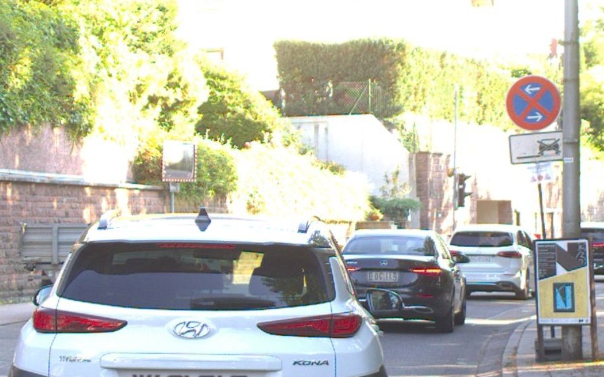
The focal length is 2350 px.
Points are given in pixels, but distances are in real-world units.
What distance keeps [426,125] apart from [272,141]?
795cm

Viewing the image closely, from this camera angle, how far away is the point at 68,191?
46.3 meters

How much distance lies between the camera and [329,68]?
78472 mm

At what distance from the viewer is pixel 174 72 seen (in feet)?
218

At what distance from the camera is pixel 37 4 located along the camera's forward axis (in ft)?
157

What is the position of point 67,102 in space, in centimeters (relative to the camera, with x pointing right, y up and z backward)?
(-480, 175, -4794)

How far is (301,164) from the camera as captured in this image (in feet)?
215

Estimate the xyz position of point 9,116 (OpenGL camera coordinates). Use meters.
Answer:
(-5.53, 1.35, -44.24)

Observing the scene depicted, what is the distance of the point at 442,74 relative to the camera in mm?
78748

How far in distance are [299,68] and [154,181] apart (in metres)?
24.9

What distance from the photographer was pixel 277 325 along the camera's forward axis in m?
10.2

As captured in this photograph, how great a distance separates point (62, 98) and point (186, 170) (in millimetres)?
6860

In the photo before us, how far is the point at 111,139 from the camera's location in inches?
2023

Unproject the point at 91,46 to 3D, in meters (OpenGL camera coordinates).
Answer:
(-4.57, 3.05, -50.92)

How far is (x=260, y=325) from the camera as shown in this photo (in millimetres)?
10188
